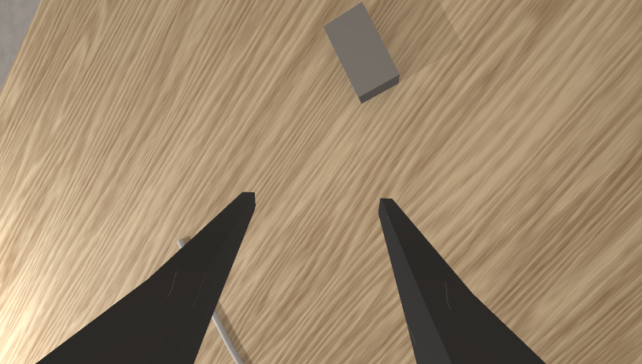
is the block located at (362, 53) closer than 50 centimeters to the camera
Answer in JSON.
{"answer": true}
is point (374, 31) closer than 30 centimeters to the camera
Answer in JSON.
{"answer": true}
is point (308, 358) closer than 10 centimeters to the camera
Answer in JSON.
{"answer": false}
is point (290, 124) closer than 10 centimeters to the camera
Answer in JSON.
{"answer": false}
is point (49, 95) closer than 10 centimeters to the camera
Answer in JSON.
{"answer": false}
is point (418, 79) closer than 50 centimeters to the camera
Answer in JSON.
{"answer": true}
